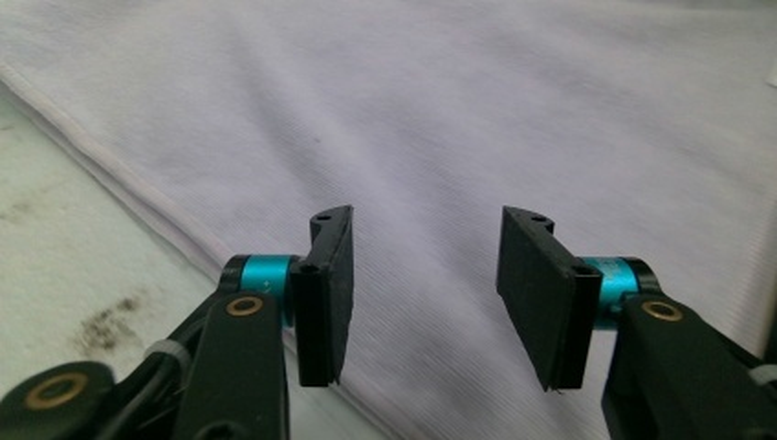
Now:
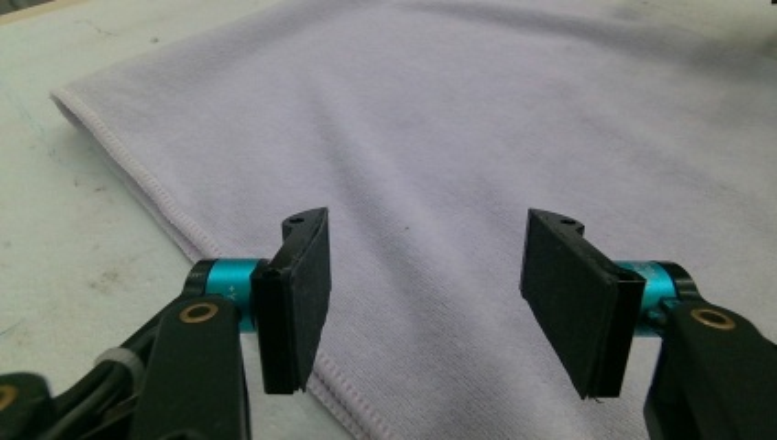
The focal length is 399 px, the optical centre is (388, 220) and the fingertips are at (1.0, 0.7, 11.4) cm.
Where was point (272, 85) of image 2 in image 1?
[190, 23]
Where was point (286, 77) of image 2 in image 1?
[206, 16]
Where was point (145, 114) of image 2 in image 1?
[50, 50]
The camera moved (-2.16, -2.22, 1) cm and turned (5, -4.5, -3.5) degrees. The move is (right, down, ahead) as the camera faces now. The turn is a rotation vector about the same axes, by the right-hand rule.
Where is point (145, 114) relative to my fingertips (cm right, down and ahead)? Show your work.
In image 1: (50, 50)
Lens distortion: small
With the camera's turn undone = (50, 50) rotated by (-5, 4.5, 3.5) degrees = (119, 81)
Disparity in y = 81 − 114 = -33 px
Pixels from centre = 81 − 220 = -139 px
Depth = (focal length × move down − pixels from centre × move ahead) ÷ disparity = (399 × (-2.22) − (-139) × 1) ÷ (-33) = (-885.78 − (-139)) ÷ (-33) = -746.78 ÷ (-33) = 22.6 cm
Right of the camera = (x − centre x) × depth ÷ focal length = (145 − 388) × 22.6 ÷ 399 = -13.8 cm
Down from the camera = (y − centre y) × depth ÷ focal length = (114 − 220) × 22.6 ÷ 399 = -6.0 cm
From the fingertips = (right, down, depth) − fingertips = (-13.8, -6.0, 22.6) − (1.0, 0.7, 11.4) = (-14.8, -6.7, 11.2) cm
If I closed now, would that point be between the fingertips? no
